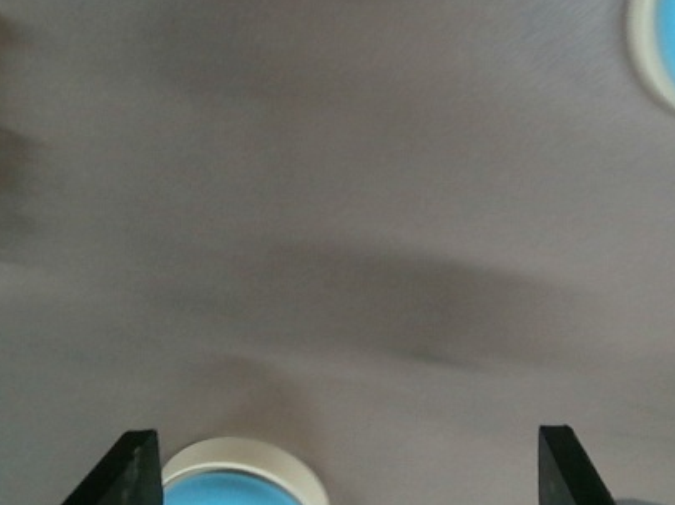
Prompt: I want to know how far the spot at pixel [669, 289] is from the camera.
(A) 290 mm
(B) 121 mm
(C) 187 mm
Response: C

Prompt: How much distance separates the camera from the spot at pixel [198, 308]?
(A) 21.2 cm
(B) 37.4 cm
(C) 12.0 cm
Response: A

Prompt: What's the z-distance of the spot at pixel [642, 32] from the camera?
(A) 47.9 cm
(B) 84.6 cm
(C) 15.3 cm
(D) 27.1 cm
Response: C

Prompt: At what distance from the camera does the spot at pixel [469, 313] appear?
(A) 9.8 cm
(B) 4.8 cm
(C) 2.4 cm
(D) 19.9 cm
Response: D

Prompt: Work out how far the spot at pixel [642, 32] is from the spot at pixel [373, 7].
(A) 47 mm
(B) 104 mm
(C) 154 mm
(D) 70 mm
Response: D

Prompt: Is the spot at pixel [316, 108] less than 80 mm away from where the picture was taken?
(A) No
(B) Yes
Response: A

